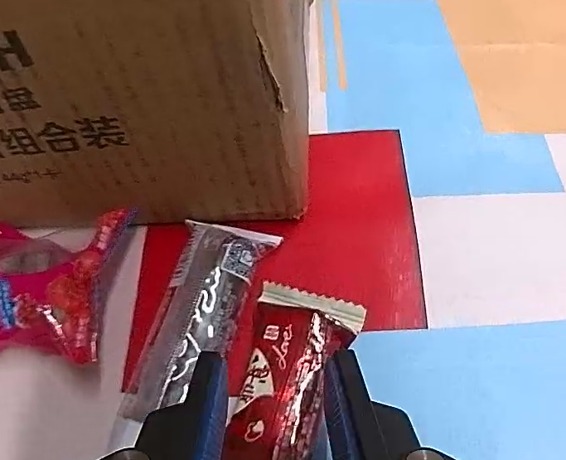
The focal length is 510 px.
Distance of point (415, 47) from the lens in mm? No need to be exact. Don't use digits. Two hundred twenty-four millimetres
Between point (520, 269) and point (500, 31), which is further from where the shot was taken? Point (500, 31)
What distance separates point (350, 396) from the camera in mm? No need to be exact. Don't use digits. Ninety-seven millimetres
Point (326, 210) — depth in mm? No need to be exact. Don't use digits. One hundred seventy-eight millimetres
